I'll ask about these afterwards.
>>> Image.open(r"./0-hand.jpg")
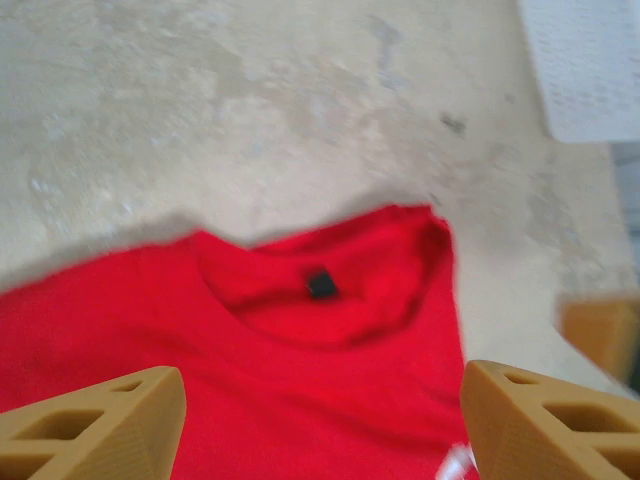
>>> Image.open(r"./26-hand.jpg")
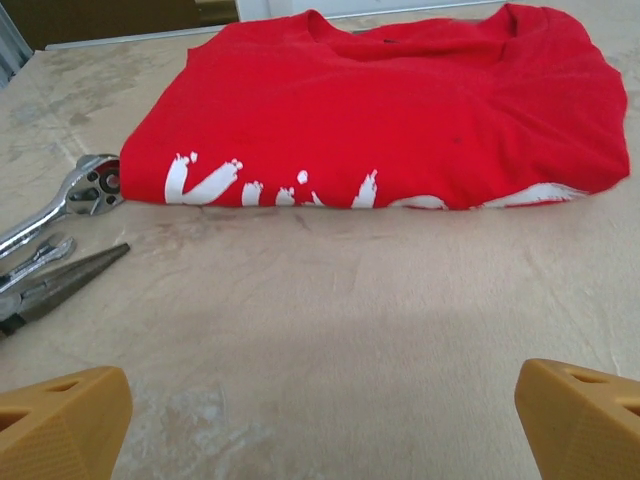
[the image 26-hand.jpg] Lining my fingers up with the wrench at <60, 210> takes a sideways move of 5.5 in left.
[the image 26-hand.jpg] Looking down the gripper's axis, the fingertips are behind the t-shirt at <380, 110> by 5.6 in.
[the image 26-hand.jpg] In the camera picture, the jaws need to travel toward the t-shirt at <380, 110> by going up.
